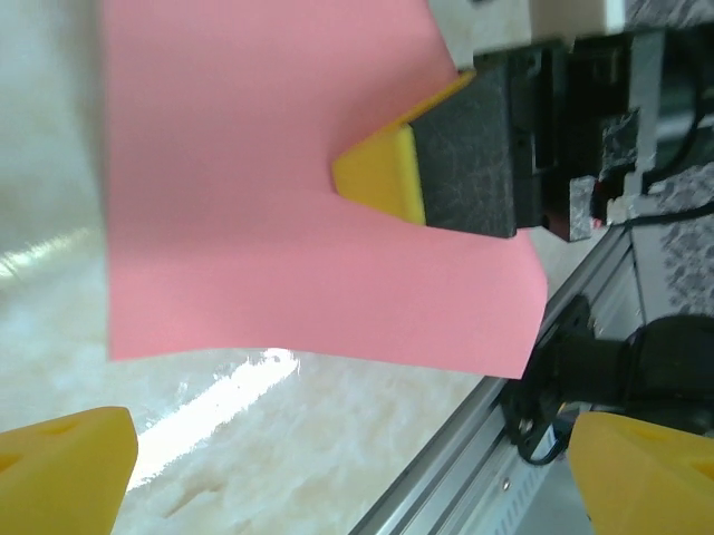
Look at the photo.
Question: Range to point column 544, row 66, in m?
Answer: 0.128 m.

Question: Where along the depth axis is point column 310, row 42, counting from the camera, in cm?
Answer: 14.1 cm.

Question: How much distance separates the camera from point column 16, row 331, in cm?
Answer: 14.9 cm.

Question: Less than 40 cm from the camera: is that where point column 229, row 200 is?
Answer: Yes.

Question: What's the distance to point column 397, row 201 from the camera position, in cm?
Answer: 13.9 cm.

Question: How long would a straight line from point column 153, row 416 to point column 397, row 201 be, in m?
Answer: 0.131 m.

